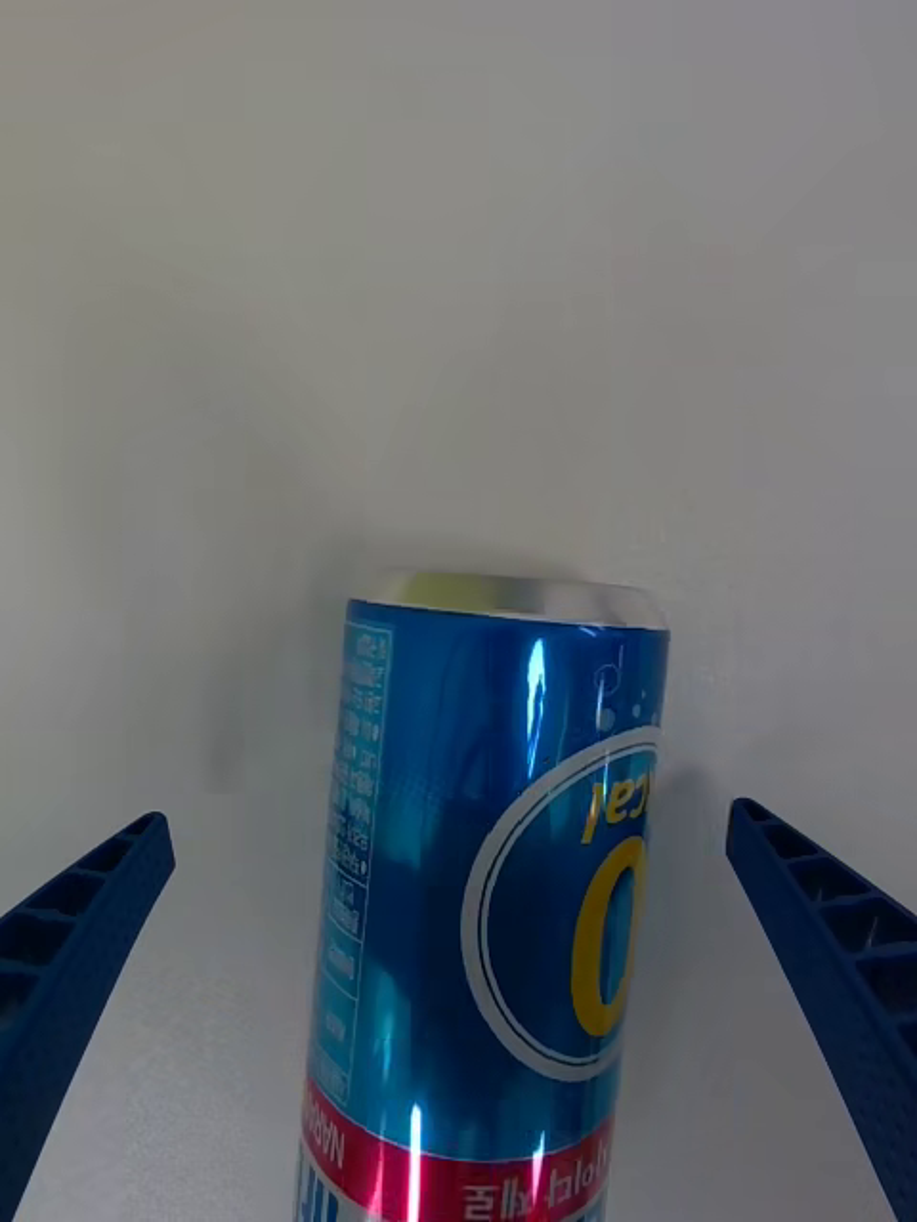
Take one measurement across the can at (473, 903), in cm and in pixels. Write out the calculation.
Physical size ≈ 4.8 cm
Opposite edges: (324, 891), (638, 918)
Size in the image = √((638 − 324)² + (918 − 891)²) = 315 px
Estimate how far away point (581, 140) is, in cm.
14.5
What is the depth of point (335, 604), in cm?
14.9
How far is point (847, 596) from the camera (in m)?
0.145
